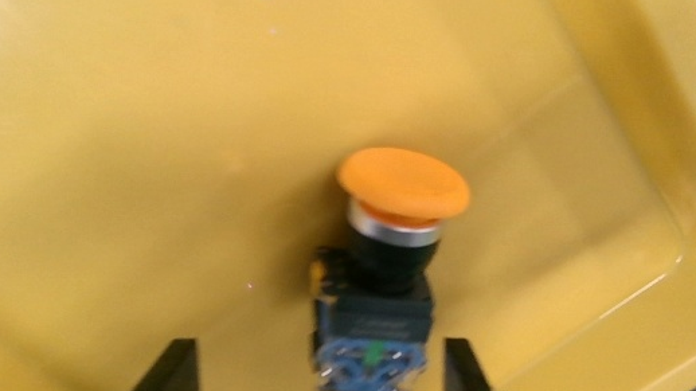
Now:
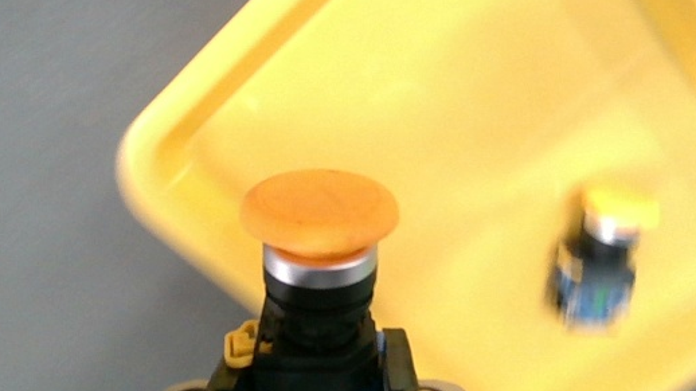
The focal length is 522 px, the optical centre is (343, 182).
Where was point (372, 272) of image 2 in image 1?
moved
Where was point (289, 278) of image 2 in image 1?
moved
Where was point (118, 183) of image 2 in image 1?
out of view
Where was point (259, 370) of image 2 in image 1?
on the gripper
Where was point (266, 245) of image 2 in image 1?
moved
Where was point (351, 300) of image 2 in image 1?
moved
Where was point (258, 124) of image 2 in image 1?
out of view
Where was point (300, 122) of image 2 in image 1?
out of view
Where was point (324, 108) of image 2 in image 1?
out of view
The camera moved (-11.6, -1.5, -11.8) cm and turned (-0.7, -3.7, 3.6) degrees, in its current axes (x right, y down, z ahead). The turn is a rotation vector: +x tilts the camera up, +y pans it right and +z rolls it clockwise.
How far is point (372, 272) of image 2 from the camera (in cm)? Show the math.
Match in image 1: it moved, so can't triangulate
Depth ≈ 13.3 cm
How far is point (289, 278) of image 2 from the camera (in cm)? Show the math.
Match in image 1: it moved, so can't triangulate
Depth ≈ 12.8 cm
